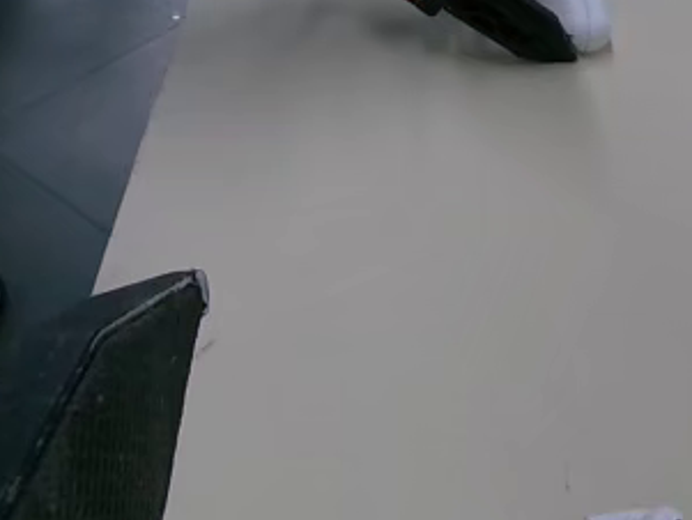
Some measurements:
Is it the case that the spot at pixel (596, 449) lies farther from the camera than the spot at pixel (355, 274)?
(A) Yes
(B) No
B
depth from camera for the spot at pixel (403, 212)
(A) 19.4 centimetres
(B) 10.2 centimetres
(C) 5.3 centimetres
(D) 37.1 centimetres
D
What's the distance from my viewpoint to the spot at pixel (658, 320)?
(A) 20.7 centimetres
(B) 13.0 centimetres
(C) 33.1 centimetres
C
Give me the range from the camera to the spot at pixel (159, 360).
(A) 4.7 centimetres
(B) 9.3 centimetres
(C) 18.2 centimetres
(D) 35.8 centimetres
B
I'd like to know the distance between the spot at pixel (596, 449) and the spot at pixel (419, 468).
(A) 1.3 centimetres
(B) 5.9 centimetres
(C) 12.9 centimetres
(D) 2.7 centimetres
B
